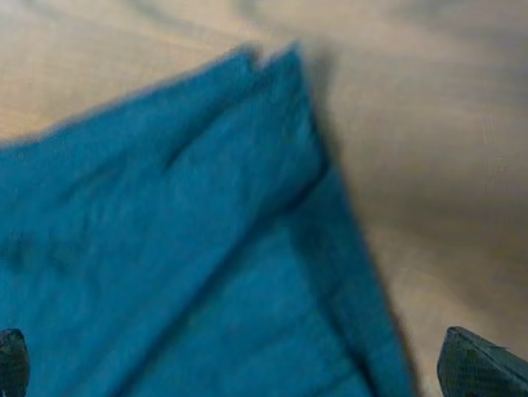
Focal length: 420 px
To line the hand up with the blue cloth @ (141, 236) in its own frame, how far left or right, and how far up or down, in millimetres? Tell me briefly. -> You'd move 52 mm to the left and 43 mm down.
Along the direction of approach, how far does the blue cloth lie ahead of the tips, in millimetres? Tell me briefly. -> Still 140 mm.
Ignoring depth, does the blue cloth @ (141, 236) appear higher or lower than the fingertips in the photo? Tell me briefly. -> In the photo, the blue cloth @ (141, 236) appears higher than the fingertips.
